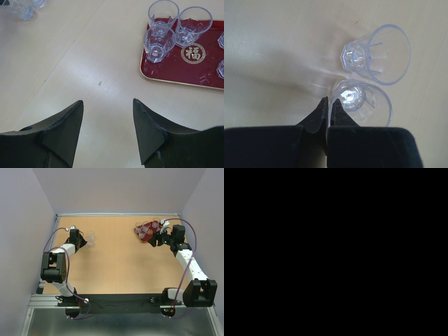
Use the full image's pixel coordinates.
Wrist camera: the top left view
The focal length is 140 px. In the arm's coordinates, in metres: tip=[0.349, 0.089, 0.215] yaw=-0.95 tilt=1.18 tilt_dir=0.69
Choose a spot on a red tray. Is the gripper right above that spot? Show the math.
Red tray: pixel (168, 73)
Spot straight below the gripper: (123, 116)
Gap right in the picture ≈ 0.111 m
Gap up in the picture ≈ 0.095 m
Picture right, in the arm's axes = (cos(yaw), sin(yaw)) = (cos(-0.95), sin(-0.95)) = (0.582, -0.813)
Picture up, in the arm's axes = (-sin(yaw), cos(yaw)) = (0.813, 0.582)
Move = gap right × picture right + gap up × picture up = 0.111 × (0.582, -0.813) + 0.095 × (0.813, 0.582) = (0.142, -0.035) m
New position = tip + move = (0.349, 0.089) + (0.142, -0.035) = (0.491, 0.054) m
Length of the move = √(0.142² + (-0.035)²) = 0.146 m
Lined up (within 0.02 m)? 0.146 ≥ 0.02, so no
